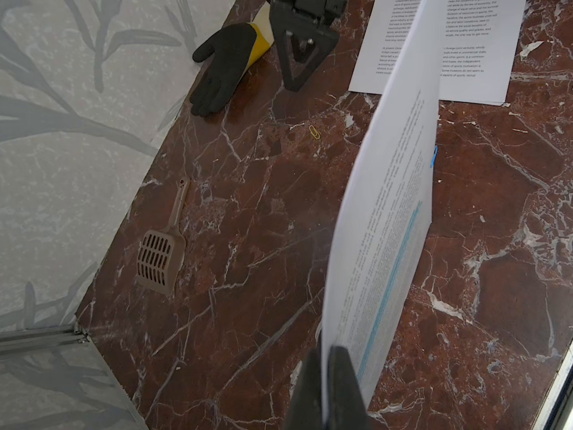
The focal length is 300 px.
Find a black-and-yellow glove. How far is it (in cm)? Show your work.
Location: (238, 44)
Endpoints: (191, 102), (267, 3)
Size in the image = √((267 - 191)² + (102 - 3)²) = 125 px
Physical size ≈ 22.7 cm
Depth = focal length · physical size / size in the image = 300 · 22.7 / 125 = 54.5 cm
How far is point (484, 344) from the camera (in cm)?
32.4
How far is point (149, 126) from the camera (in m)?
0.611
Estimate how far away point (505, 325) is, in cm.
32.1
